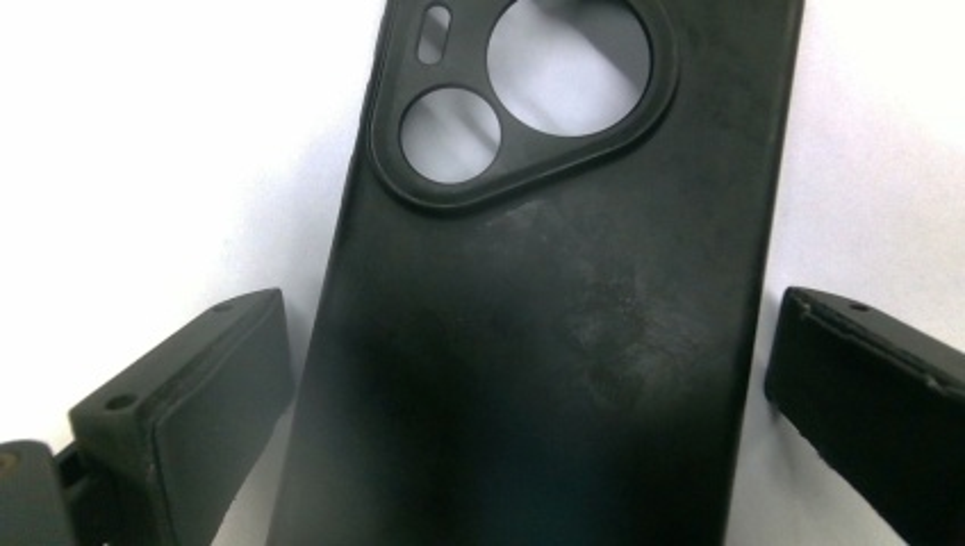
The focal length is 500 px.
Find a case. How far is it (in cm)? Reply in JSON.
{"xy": [547, 319], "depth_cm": 8.3}
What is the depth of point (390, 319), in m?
0.08
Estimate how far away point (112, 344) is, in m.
0.10
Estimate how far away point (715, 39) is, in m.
0.09
